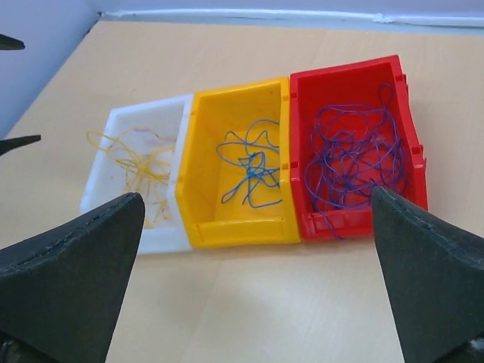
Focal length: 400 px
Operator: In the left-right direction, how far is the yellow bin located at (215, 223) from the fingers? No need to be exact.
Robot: Left by 5 cm.
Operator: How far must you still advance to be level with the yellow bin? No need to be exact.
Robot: 12 cm.
